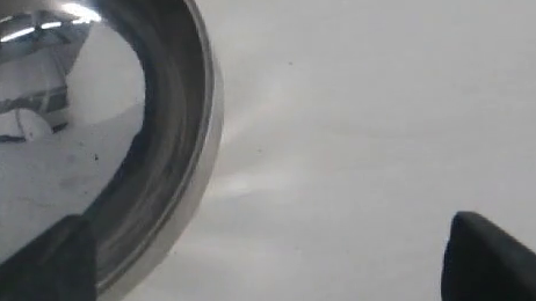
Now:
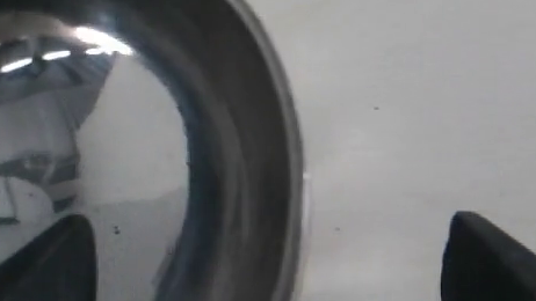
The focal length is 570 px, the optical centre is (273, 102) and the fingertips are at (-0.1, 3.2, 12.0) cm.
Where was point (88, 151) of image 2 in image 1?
[75, 90]
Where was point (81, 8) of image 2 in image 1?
out of view
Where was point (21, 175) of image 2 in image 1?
[27, 107]
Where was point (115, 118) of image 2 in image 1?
[93, 67]
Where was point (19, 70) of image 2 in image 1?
[25, 35]
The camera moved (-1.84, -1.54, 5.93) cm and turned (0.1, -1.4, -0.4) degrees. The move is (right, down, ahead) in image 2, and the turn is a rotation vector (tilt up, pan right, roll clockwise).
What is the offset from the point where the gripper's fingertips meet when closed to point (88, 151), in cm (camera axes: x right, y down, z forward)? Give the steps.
Same point in image 1: (75, 90)
Lens distortion: small
Corrected for the turn = (75, 90) rotated by (-0.1, 1.4, 0.4) degrees = (91, 90)
Parallax in y = 90 - 151 = -61 px
Pixels from centre = 90 - 102 = -12 px
Depth = (focal length × move down - pixels from centre × move ahead) / parallax = (570 × (-1.54) - (-12) × 5.93) / (-61) = (-877.8 - (-71.16)) / (-61) = -806.64 / (-61) = 13.2 cm
Right of the camera = (x - centre x) × depth / focal length = (88 - 273) × 13.2 / 570 = -4.3 cm
Down from the camera = (y - centre y) × depth / focal length = (151 - 102) × 13.2 / 570 = 1.1 cm
Offset = (right, down, depth) - fingertips = (-4.3, 1.1, 13.2) - (-0.1, 3.2, 12.0) = (-4.2, -2.1, 1.2) cm
Between the fingers? no
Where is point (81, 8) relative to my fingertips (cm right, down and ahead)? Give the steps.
Same point in image 1: out of view, so can't triangulate
Estimated depth ≈ 13.5 cm
Right of the camera = (x - centre x) × depth / focal length = (81 - 273) × 13.5 / 570 = -4.5 cm
Down from the camera = (y - centre y) × depth / focal length = (8 - 102) × 13.5 / 570 = -2.2 cm
Offset = (right, down, depth) - fingertips = (-4.5, -2.2, 13.5) - (-0.1, 3.2, 12.0) = (-4.4, -5.4, 1.5) cm
Between the fingers? no
